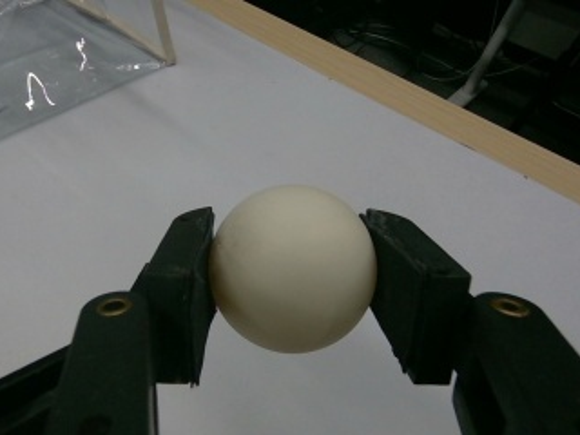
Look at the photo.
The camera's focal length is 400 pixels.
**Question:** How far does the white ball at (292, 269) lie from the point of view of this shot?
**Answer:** around 0.080 meters

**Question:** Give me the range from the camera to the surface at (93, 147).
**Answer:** around 0.301 meters

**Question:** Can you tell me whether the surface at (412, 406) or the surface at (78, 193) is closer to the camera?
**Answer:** the surface at (412, 406)

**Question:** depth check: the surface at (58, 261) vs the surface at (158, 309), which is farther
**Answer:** the surface at (58, 261)

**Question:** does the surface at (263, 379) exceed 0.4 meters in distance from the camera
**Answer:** no

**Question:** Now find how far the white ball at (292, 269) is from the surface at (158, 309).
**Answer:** around 0.027 meters

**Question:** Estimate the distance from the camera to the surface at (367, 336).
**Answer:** around 0.236 meters

